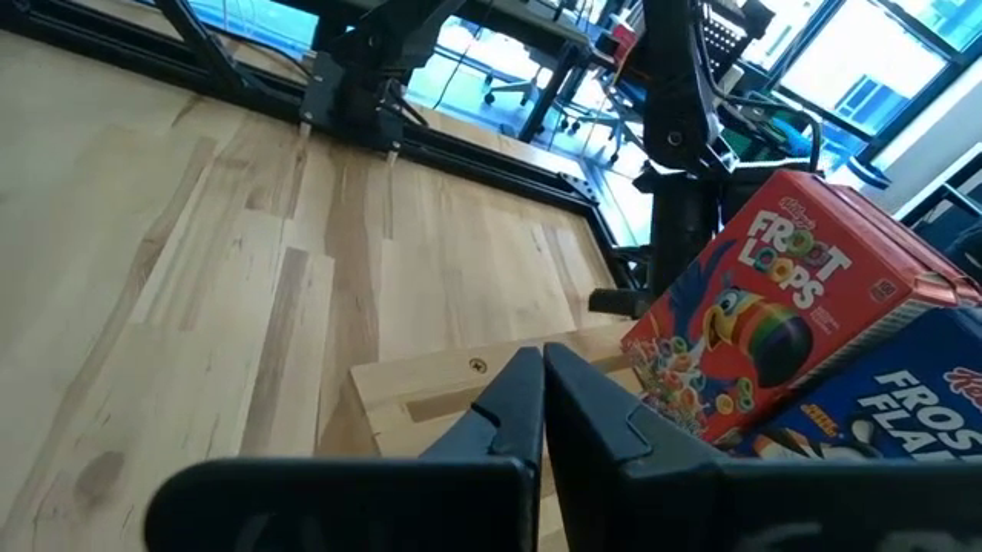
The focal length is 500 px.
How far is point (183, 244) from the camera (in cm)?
40.2
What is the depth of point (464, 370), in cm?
21.9
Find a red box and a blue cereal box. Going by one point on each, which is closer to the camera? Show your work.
Red box: at (817, 275), depth ≈ 18.9 cm
Blue cereal box: at (895, 408), depth ≈ 16.7 cm
Depths: 16.7 < 18.9
Answer: blue cereal box
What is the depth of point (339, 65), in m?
0.567
